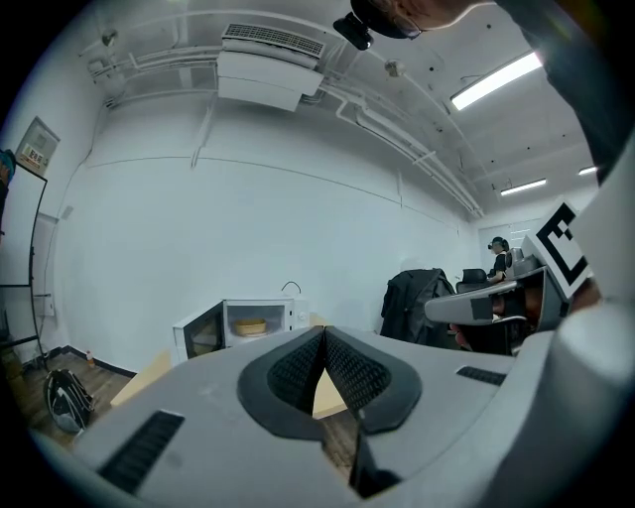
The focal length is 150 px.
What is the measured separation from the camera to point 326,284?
1393mm

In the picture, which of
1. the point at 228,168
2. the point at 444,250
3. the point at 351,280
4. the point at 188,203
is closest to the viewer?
the point at 188,203

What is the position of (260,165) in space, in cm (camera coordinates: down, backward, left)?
(-81.0, -120.7, 53.9)

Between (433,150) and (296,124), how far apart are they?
1.864 metres

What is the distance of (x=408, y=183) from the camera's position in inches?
82.58

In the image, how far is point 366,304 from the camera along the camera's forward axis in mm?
1572

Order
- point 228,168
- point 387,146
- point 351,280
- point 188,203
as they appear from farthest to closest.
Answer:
point 387,146 → point 351,280 → point 228,168 → point 188,203

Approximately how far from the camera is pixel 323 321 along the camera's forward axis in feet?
3.499

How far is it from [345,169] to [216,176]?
4.403 feet

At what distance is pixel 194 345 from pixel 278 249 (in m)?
0.972

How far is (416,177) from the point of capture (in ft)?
7.328

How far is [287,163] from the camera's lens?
1.316 metres

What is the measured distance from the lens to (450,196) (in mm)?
2928

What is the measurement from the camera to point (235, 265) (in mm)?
1080

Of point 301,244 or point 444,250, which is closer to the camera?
point 301,244

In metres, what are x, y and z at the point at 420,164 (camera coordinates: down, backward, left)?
(-1.301, -1.750, -1.467)

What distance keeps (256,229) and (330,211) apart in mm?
735

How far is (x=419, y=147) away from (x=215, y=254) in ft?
8.205

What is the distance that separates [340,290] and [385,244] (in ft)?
2.711

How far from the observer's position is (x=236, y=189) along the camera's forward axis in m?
1.113

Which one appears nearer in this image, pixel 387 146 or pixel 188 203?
pixel 188 203

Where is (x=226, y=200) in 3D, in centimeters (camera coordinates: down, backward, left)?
(-42.9, -107.5, 75.6)
